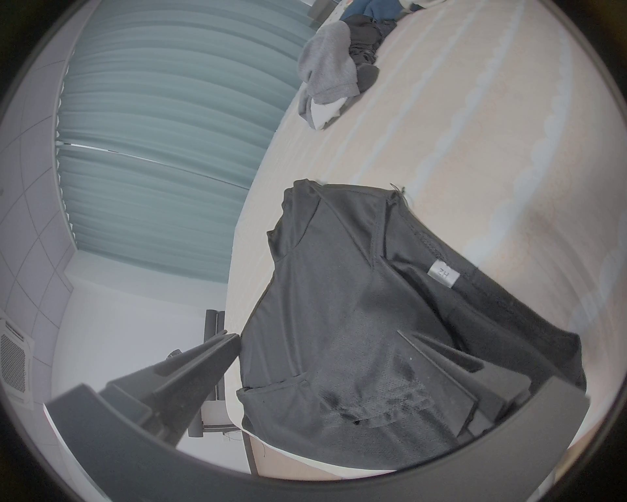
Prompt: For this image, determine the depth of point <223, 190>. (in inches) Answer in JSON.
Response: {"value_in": 61.1}

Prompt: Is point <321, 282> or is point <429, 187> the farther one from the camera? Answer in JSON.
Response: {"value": "point <321, 282>"}

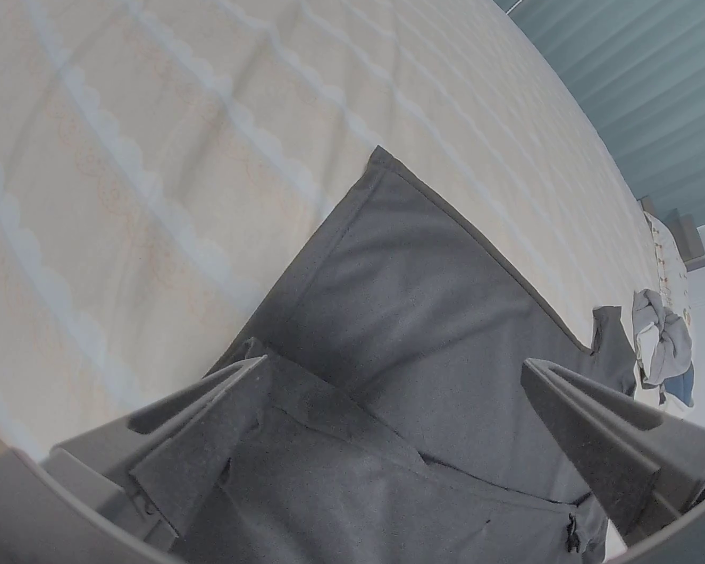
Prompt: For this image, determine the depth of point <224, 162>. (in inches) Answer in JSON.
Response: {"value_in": 6.1}

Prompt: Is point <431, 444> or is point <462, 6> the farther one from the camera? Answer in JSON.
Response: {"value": "point <462, 6>"}

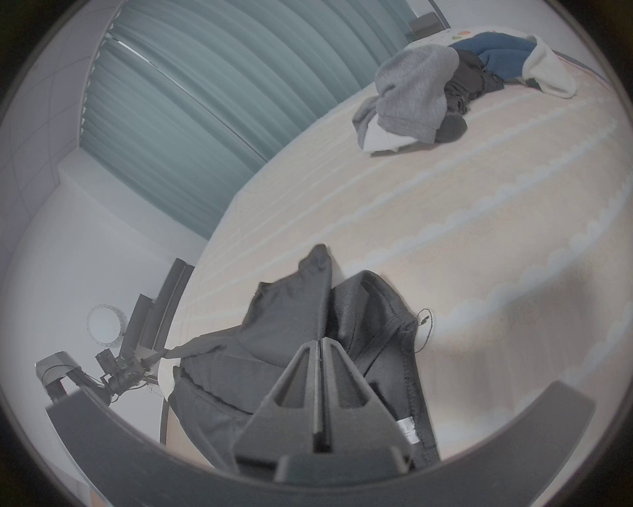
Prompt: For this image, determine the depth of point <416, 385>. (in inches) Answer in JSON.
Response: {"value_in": 3.5}

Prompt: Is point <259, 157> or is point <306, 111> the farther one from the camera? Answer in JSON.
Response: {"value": "point <259, 157>"}

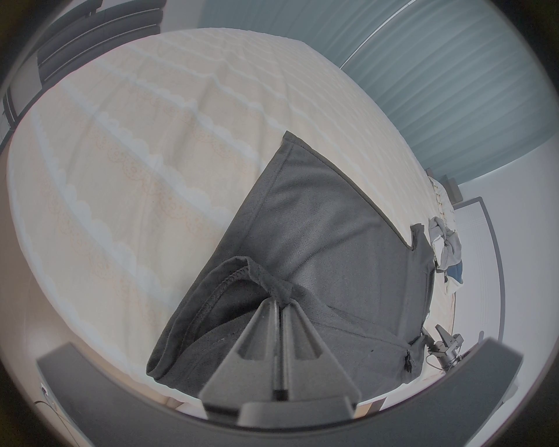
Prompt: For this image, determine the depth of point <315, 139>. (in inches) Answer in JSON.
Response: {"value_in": 8.9}

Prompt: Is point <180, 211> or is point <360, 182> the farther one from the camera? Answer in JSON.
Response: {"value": "point <360, 182>"}

